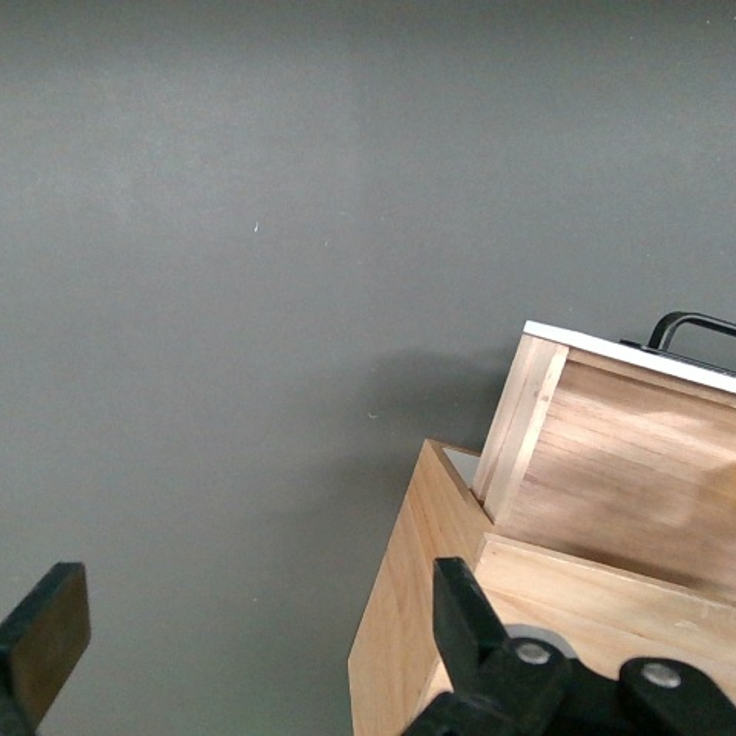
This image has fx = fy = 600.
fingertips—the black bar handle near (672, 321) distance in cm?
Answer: 35.4 cm.
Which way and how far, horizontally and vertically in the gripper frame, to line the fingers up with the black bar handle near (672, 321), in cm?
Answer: Right: 25.5 cm, then up: 7.7 cm.
